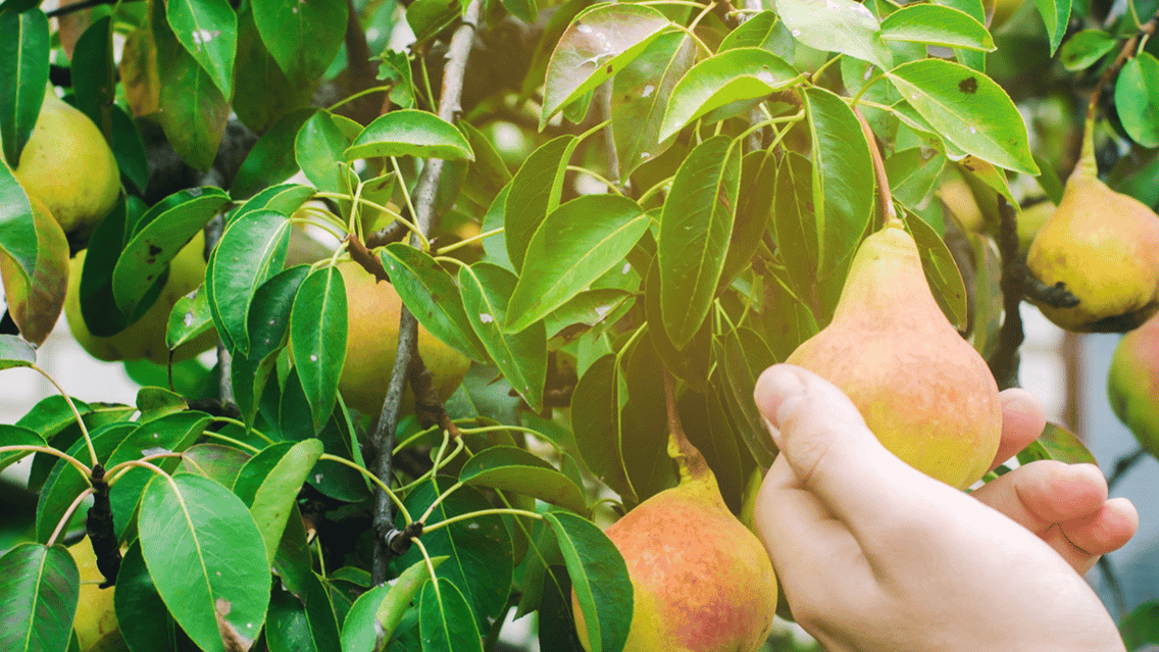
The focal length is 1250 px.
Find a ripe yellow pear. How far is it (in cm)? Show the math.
Location: (907, 365)
Opposite edges: (851, 262), (971, 483)
Size in the image = √((971 - 851)² + (483 - 262)²) = 251 px
Physical size ≈ 7.5 cm
Depth = focal length · physical size / size in the image = 1250 · 7.5 / 251 = 37.4 cm
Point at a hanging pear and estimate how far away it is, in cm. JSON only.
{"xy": [689, 583], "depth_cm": 44.1}
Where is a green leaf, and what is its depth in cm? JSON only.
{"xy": [20, 638], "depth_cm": 39.0}
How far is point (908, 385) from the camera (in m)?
0.368
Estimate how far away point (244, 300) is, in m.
0.431
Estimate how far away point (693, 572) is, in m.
0.443
